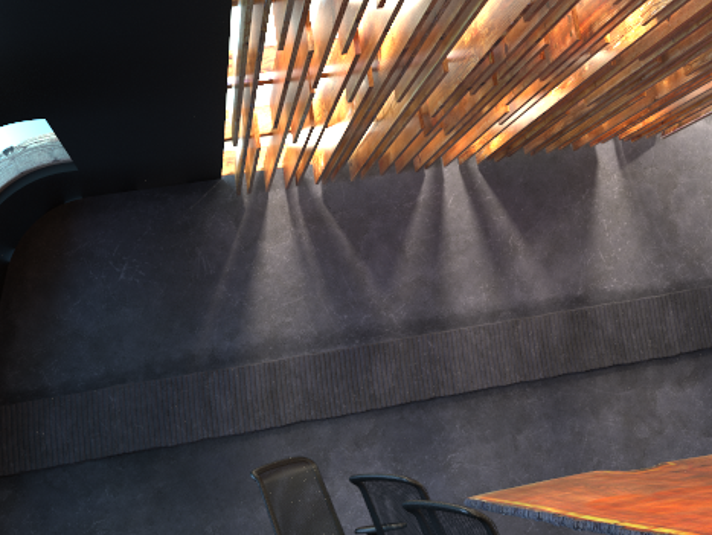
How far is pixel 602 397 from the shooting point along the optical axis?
10256mm

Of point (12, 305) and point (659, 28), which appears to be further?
point (12, 305)

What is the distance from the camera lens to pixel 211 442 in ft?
32.7

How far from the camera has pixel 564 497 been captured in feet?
24.0

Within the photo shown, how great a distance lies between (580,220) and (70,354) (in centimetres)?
380

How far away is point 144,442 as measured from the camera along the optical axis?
9893 mm

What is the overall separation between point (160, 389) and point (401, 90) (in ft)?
12.8

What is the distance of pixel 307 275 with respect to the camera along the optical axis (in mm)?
10103

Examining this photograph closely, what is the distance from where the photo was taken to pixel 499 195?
33.8 ft

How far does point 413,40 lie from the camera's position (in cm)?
577

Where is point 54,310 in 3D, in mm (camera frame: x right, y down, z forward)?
(-2091, 260, 9911)

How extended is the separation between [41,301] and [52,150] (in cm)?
185

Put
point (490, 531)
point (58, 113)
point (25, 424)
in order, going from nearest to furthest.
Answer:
point (490, 531) < point (58, 113) < point (25, 424)

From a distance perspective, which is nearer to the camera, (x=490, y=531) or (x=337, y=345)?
(x=490, y=531)

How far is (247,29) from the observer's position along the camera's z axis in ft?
16.3

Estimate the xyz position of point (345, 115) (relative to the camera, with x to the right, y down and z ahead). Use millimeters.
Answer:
(-66, -837, 7539)

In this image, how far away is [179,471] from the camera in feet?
32.6

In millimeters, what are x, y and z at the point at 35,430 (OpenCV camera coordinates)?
(-2147, 1047, 9831)

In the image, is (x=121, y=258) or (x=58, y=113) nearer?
(x=58, y=113)

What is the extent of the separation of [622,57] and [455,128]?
1753 millimetres

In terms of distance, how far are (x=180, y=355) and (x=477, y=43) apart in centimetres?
453

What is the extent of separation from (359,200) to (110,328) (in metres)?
1.95

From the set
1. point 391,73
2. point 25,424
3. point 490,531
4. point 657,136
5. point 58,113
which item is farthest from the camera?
point 657,136
